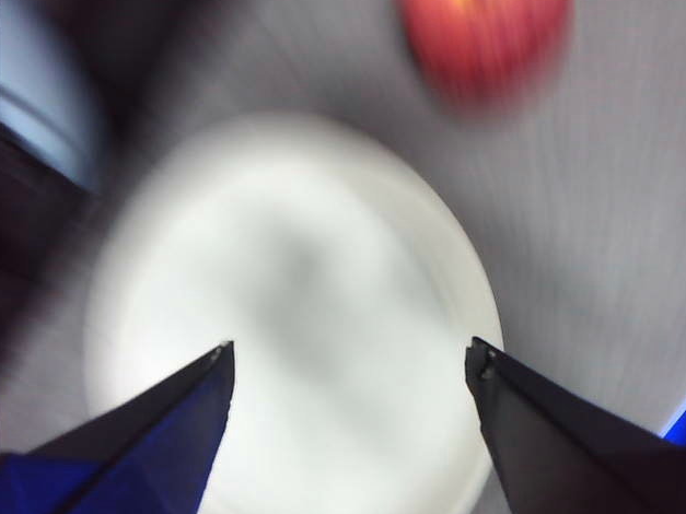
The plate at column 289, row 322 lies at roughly 0.27 meters from the camera.
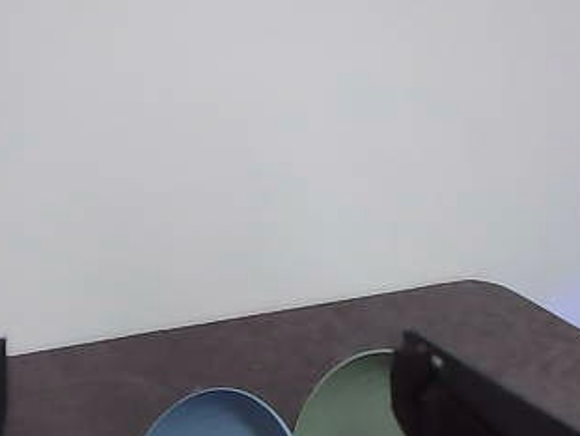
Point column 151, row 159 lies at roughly 0.92 meters from the camera.
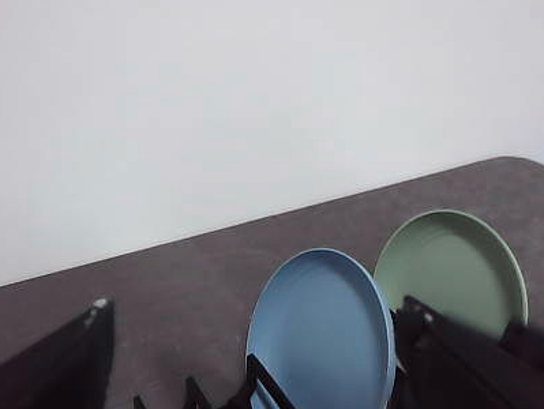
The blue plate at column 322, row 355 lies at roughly 0.61 meters from the camera.
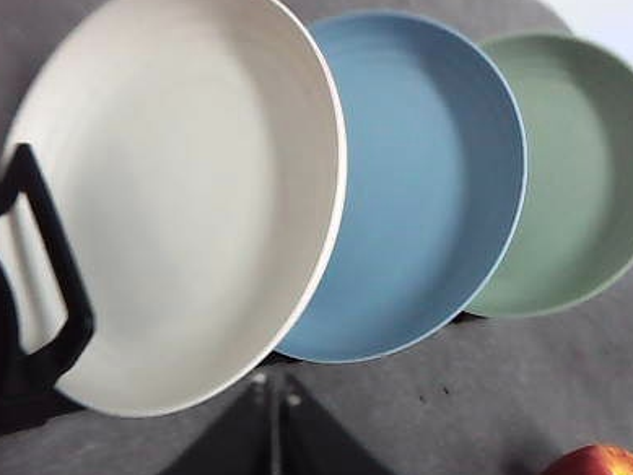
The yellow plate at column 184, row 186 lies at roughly 0.35 meters from the camera.
